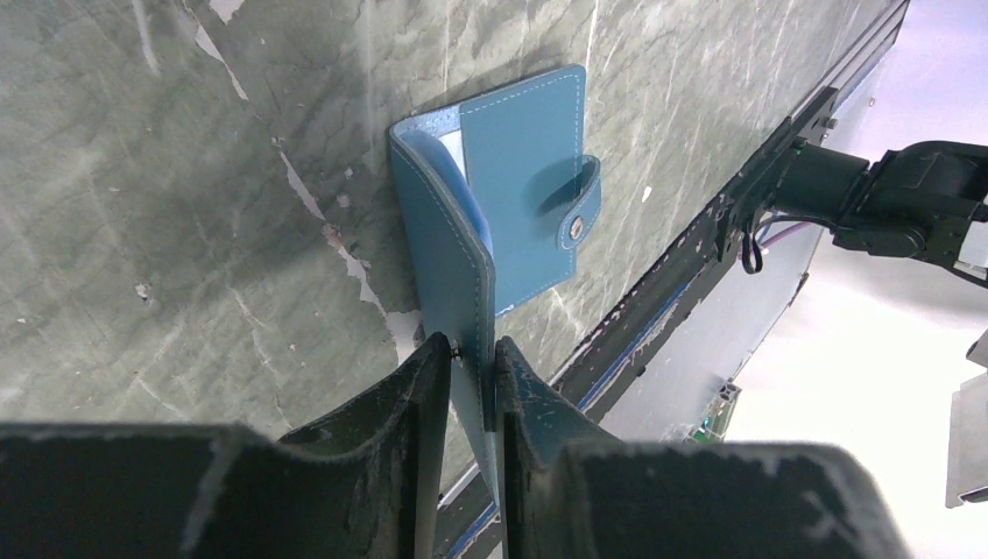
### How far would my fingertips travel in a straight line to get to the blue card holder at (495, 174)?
7.5 cm

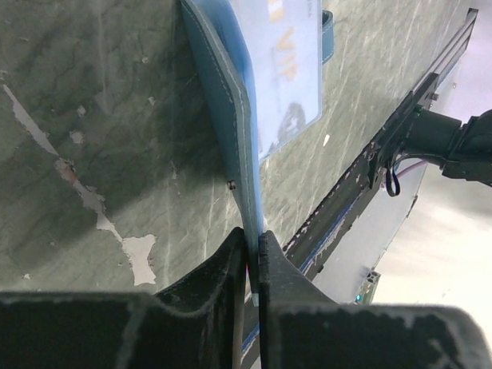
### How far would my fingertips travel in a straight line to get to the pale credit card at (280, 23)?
9.5 cm

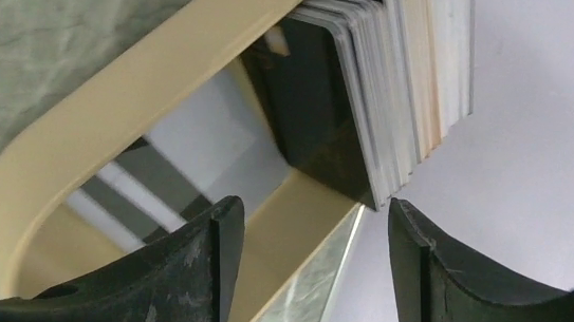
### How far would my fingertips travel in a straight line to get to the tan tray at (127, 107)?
6.4 cm

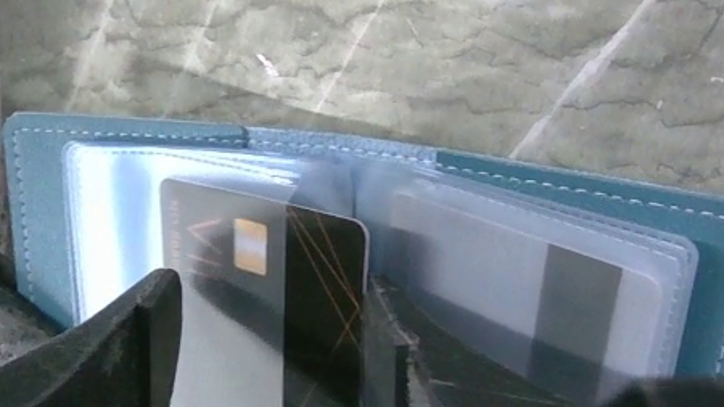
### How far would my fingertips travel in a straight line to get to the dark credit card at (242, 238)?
1.2 cm

